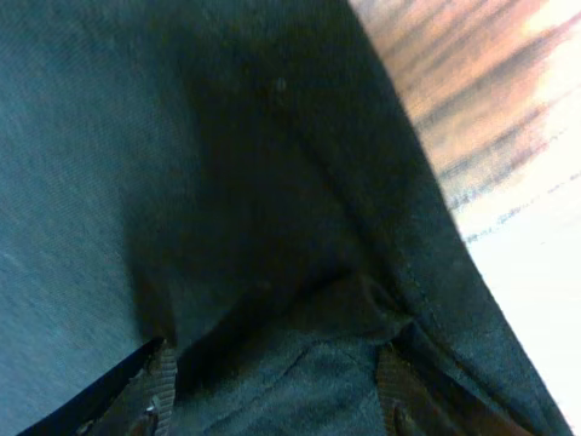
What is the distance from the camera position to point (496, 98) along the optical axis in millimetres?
76

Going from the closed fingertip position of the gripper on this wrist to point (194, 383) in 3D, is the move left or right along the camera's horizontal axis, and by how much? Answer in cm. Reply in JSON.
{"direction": "left", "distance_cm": 2.1}

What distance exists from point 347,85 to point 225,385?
7.6 centimetres

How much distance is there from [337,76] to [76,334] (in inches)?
3.64

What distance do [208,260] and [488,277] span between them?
0.064 metres

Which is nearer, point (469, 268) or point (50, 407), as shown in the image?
point (469, 268)

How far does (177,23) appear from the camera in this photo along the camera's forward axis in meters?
0.074

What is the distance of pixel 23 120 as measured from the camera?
0.271 ft

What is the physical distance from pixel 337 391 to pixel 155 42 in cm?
9.1

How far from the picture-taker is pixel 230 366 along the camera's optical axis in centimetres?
9.8

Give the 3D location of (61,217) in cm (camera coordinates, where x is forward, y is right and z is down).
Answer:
(9.0, -5.4, 0.0)

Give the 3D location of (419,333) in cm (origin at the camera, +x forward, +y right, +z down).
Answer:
(9.4, 3.0, 2.7)

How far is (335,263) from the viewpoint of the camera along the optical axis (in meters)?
0.091

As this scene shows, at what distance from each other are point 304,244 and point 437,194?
1.19 inches

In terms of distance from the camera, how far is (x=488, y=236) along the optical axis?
87 millimetres

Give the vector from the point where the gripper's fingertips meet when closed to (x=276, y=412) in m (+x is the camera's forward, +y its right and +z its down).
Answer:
(0.008, 0.000, 0.017)

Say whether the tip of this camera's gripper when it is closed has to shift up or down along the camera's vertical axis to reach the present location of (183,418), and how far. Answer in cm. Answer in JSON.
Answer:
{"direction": "down", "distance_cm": 1.8}

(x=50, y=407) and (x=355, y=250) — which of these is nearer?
(x=355, y=250)

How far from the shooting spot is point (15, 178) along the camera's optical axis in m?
0.088

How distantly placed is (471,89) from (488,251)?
0.116 feet

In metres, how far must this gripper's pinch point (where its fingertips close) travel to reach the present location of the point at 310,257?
0.027

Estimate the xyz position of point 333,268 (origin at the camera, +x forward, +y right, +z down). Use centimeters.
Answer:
(9.1, 1.0, 1.2)

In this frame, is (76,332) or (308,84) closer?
(308,84)

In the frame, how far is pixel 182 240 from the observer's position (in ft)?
0.298

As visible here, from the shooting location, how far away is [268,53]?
0.247 feet
